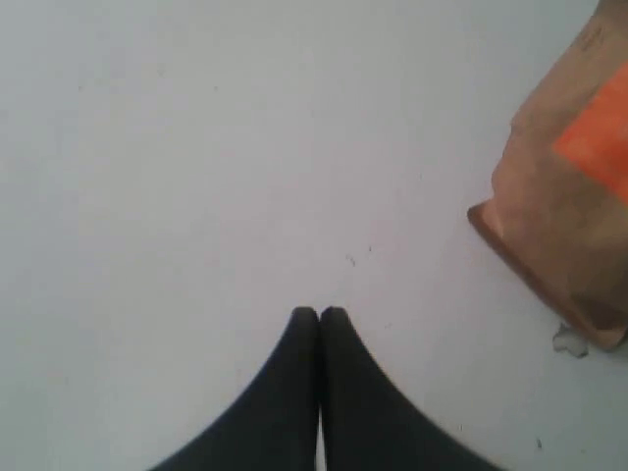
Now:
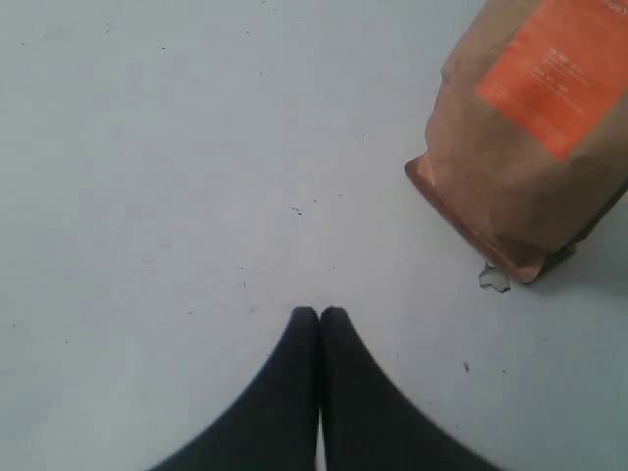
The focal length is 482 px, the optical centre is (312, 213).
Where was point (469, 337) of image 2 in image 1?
[544, 409]
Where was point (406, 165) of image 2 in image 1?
[469, 210]
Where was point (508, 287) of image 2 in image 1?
[586, 352]
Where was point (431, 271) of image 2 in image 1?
[500, 332]
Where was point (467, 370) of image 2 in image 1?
[539, 447]
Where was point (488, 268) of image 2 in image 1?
[563, 329]
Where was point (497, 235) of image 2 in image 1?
[574, 296]
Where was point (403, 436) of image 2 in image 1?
on the gripper
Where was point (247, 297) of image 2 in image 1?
hidden
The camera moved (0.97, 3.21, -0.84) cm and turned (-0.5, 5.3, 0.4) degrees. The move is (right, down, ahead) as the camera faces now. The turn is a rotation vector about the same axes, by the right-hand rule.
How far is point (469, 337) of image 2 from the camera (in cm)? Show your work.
Match in image 1: (544, 409)
Lens distortion: small
Corrected for the turn = (544, 409) rotated by (0.5, -5.3, -0.4) degrees = (492, 395)
Parallax in y = 395 − 337 = 58 px
Pixels from centre = 395 − 213 = 182 px
Depth = (focal length × move down − pixels from centre × move ahead) ÷ parallax = (482 × 3.21 − 182 × (-0.84)) ÷ 58 = (1547.22 − (-152.88)) ÷ 58 = 1700.1 ÷ 58 = 29.3 cm
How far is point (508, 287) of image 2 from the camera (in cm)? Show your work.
Match in image 1: (586, 352)
Lens distortion: small
Corrected for the turn = (586, 352) rotated by (0.5, -5.3, -0.4) degrees = (530, 340)
Parallax in y = 340 − 287 = 53 px
Pixels from centre = 340 − 213 = 127 px
Depth = (focal length × move down − pixels from centre × move ahead) ÷ parallax = (482 × 3.21 − 127 × (-0.84)) ÷ 53 = (1547.22 − (-106.68)) ÷ 53 = 1653.9 ÷ 53 = 31.2 cm
